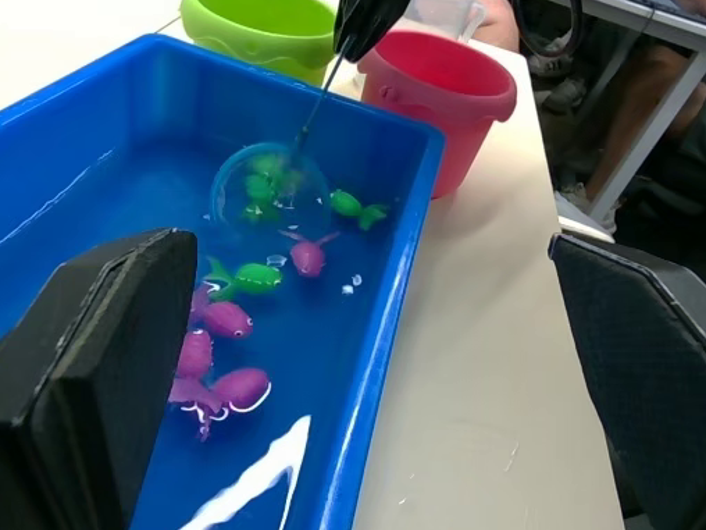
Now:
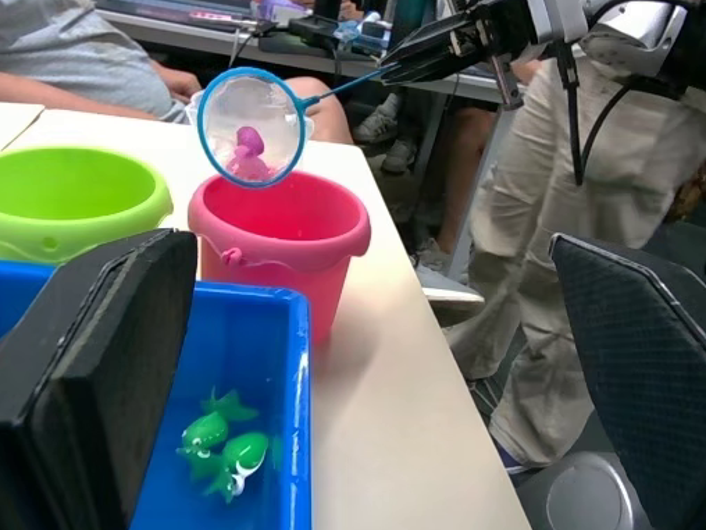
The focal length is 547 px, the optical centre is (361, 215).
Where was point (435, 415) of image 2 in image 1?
[534, 279]
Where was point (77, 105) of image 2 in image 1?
out of view
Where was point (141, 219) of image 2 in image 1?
[322, 44]
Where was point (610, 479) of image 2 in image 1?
hidden
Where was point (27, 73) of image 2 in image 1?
out of view
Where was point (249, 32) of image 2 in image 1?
out of view
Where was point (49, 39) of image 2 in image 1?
out of view
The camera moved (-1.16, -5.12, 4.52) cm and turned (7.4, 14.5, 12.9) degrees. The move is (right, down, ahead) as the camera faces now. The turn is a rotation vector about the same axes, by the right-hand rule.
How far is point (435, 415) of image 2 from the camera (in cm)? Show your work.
Match in image 1: (534, 279)
Lens distortion: small
Without the rotation = (534, 279) rotated by (-7.4, -14.5, -12.9) degrees = (410, 323)
Parallax in y = 323 − 415 = -92 px
Pixels from centre = 323 − 215 = 108 px
Depth = (focal length × move down − pixels from centre × move ahead) ÷ parallax = (547 × (-5.12) − 108 × 4.52) ÷ (-92) = (-2800.64 − 488.16) ÷ (-92) = -3288.8 ÷ (-92) = 35.7 cm
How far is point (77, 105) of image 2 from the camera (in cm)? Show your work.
Match in image 1: out of view, so can't triangulate
Estimated depth ≈ 85.7 cm
